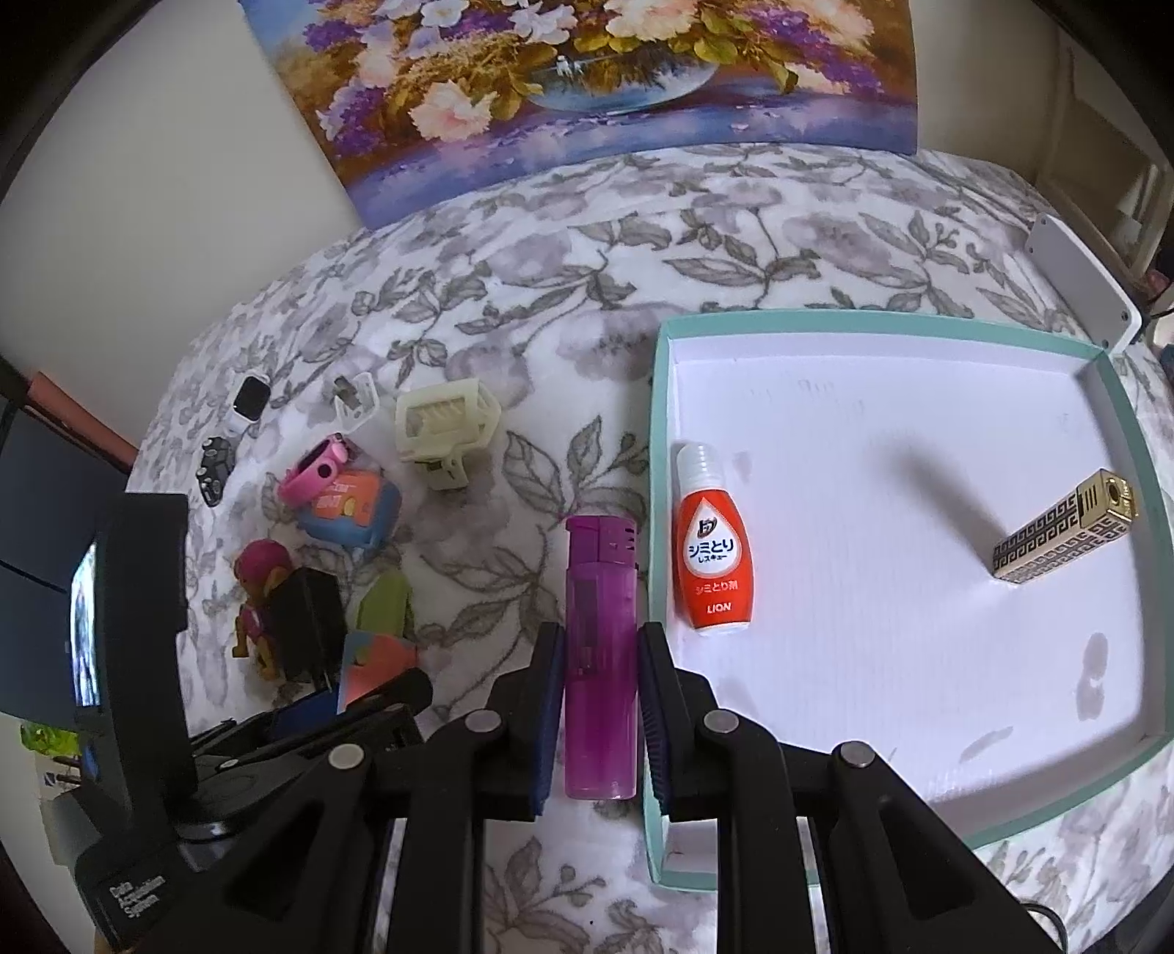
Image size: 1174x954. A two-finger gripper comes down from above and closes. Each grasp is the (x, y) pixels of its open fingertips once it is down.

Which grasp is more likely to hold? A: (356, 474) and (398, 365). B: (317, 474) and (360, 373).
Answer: A

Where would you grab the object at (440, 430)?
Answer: [[394, 501], [439, 379]]

